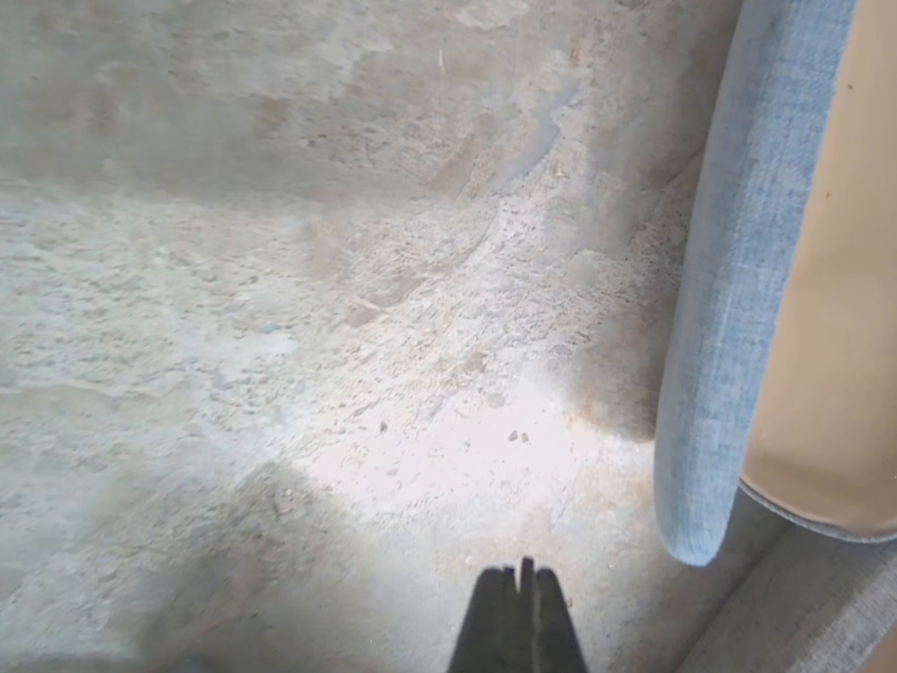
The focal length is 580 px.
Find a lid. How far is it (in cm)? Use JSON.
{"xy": [767, 129], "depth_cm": 11.5}
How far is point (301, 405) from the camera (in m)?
0.150
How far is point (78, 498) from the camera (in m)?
0.139
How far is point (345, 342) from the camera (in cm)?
14.8
